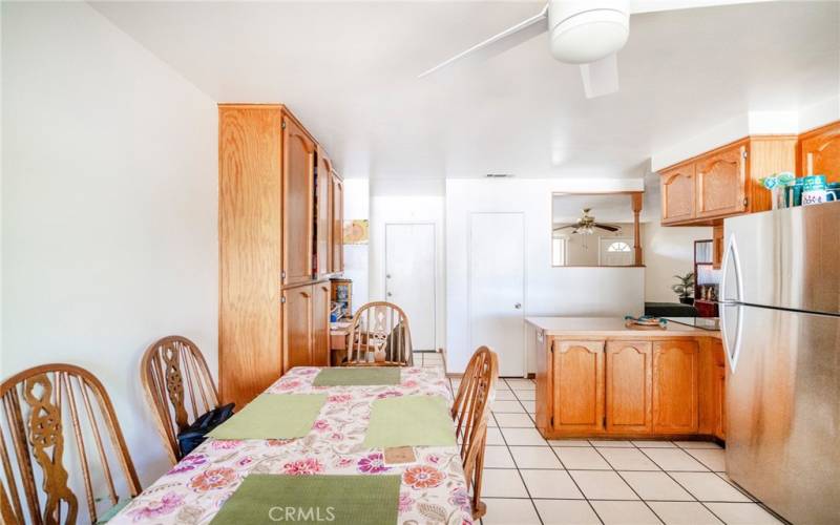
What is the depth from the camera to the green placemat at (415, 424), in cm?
123.7
